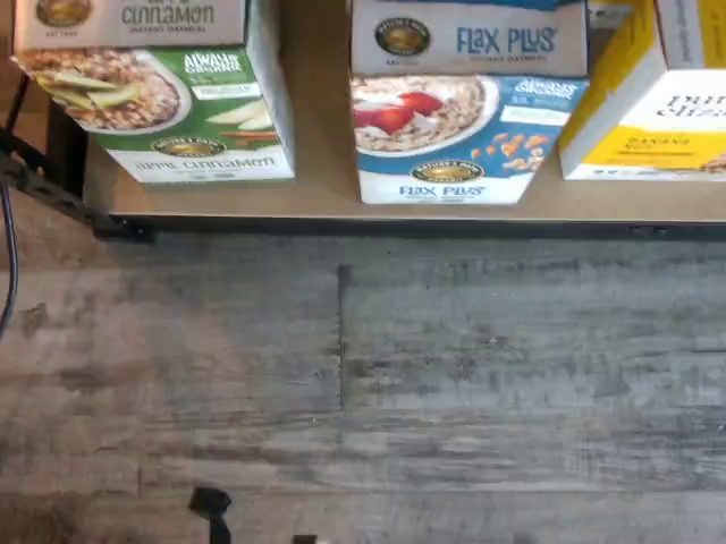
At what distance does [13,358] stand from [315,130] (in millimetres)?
345

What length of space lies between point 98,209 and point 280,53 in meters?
0.195

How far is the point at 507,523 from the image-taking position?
1.940ft

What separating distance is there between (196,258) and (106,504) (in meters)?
0.230

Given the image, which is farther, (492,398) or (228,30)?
(492,398)

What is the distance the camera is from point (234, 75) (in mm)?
378

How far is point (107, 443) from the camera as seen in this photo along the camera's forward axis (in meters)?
0.611

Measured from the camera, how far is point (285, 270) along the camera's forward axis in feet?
2.053

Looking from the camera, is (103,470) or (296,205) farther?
(103,470)

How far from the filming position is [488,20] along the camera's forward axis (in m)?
0.363

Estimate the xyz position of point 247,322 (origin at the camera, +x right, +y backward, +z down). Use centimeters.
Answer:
(-11.3, -62.0, 3.5)

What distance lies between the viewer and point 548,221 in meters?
0.555

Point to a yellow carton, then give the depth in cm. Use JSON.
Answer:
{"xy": [647, 113], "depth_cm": 41.0}

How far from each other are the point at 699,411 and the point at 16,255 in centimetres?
60.0

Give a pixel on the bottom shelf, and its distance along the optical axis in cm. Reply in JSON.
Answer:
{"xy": [330, 201], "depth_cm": 55.3}

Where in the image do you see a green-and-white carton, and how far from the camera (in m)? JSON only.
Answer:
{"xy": [171, 113], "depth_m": 0.420}

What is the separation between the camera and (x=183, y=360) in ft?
2.026

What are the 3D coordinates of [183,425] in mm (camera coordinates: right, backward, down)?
(-168, -610, 125)

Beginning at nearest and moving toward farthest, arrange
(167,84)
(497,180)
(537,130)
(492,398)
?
(167,84) < (537,130) < (497,180) < (492,398)

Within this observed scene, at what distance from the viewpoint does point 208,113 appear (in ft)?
1.384
